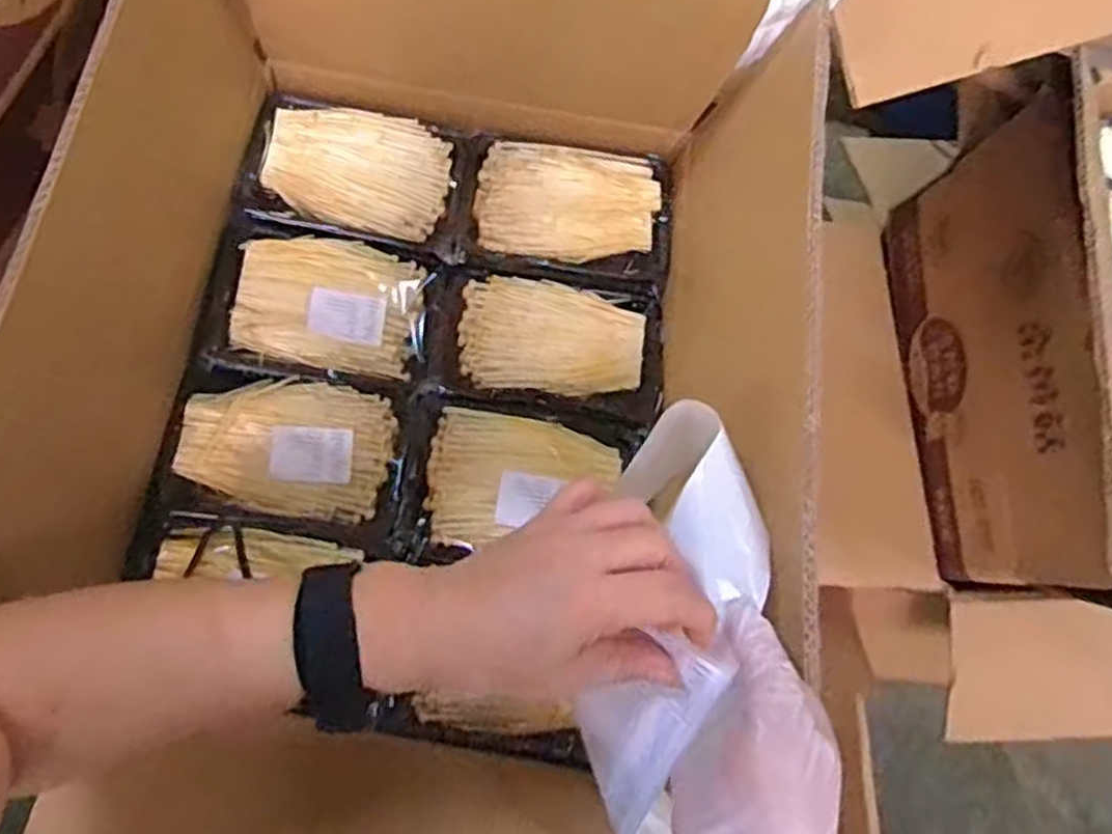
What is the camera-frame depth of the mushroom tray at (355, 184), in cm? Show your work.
Edges: (262, 152), (451, 188)
Real span across the view ~ 16.4 cm
Apparent span = sqrt((451 - 262)**2 + (188 - 152)**2) = 192 px
Focal length ~ 800 px
Distance = focal length * real span / apparent span = 800 * 16.4 / 192 = 68.3 cm
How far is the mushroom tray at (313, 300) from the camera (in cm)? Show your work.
Edges: (229, 310), (423, 310)
Real span across the view ~ 15.7 cm
Apparent span = 423 - 229 = 194 px
Distance = focal length * real span / apparent span = 800 * 15.7 / 194 = 64.7 cm
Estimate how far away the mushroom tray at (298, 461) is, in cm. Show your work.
Edges: (178, 433), (391, 463)
Real span across the view ~ 16.3 cm
Apparent span = sqrt((391 - 178)**2 + (463 - 433)**2) = 215 px
Distance = focal length * real span / apparent span = 800 * 16.3 / 215 = 60.7 cm
